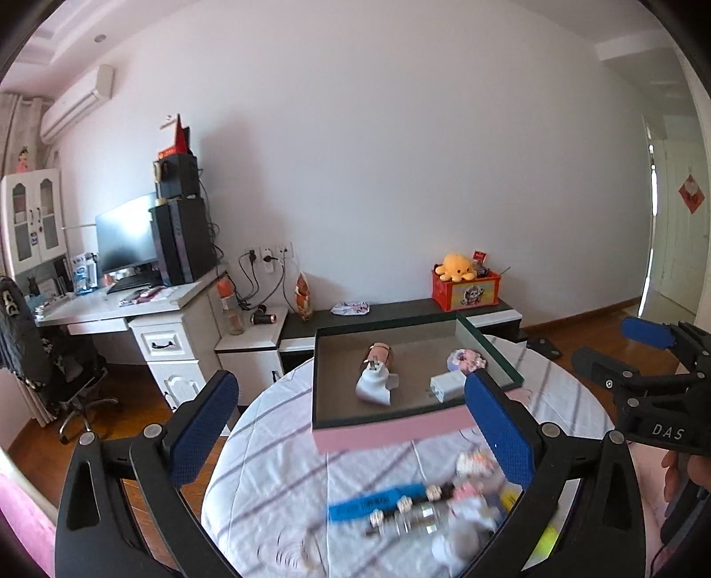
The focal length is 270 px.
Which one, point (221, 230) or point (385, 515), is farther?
point (221, 230)

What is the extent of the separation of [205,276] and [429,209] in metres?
1.16

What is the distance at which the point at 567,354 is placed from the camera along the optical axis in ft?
4.48

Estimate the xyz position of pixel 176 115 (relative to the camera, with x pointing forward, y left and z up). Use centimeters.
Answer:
(87.1, 79.3, 81.0)

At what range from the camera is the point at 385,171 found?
1.27 m

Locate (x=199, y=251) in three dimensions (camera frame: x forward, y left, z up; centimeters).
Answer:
(111.8, 68.7, 18.9)

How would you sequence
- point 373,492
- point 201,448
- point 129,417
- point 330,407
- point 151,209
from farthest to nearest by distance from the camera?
point 129,417, point 151,209, point 330,407, point 373,492, point 201,448

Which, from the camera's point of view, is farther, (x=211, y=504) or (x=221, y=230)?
(x=221, y=230)

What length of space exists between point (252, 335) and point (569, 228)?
210.1 centimetres

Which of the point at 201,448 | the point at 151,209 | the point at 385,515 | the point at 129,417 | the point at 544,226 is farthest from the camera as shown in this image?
the point at 544,226

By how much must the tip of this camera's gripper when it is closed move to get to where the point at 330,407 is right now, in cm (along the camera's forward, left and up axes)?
(24.0, 2.6, -13.1)

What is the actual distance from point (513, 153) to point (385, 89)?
825 millimetres

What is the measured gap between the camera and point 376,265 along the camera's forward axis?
1423 millimetres

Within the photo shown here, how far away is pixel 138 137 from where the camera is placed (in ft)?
3.50

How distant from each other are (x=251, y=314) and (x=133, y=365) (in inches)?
48.34

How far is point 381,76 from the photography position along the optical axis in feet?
3.58

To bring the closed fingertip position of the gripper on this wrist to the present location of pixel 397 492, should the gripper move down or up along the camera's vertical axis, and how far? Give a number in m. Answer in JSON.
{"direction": "down", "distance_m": 0.170}

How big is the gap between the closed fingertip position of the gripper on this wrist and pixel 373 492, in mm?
213

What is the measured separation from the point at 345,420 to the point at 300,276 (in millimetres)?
1116

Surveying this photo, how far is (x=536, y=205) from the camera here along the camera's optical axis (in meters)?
1.36

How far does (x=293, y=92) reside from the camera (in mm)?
1099

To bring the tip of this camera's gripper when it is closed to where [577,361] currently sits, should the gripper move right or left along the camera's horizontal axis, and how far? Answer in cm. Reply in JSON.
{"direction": "right", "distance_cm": 14.6}

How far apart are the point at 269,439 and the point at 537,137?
1969 millimetres

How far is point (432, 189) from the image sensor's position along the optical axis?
131.0 cm

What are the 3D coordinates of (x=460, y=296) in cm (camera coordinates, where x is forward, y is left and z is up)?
(128.1, -55.1, -1.8)

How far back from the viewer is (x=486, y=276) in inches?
52.10

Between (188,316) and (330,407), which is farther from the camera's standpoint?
(188,316)
